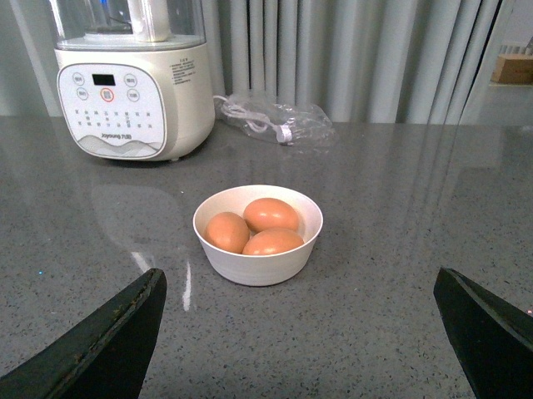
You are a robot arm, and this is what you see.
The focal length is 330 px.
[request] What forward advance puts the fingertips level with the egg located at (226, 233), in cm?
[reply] 17.0 centimeters.
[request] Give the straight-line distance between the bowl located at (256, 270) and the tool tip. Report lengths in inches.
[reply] 7.0 inches.
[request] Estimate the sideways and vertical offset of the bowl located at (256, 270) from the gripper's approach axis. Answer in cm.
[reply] Left: 1.8 centimeters, down: 11.5 centimeters.
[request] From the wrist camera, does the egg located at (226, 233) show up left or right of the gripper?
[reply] Left.
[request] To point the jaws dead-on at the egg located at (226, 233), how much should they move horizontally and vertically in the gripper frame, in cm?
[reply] Left: 4.5 centimeters, down: 10.3 centimeters.
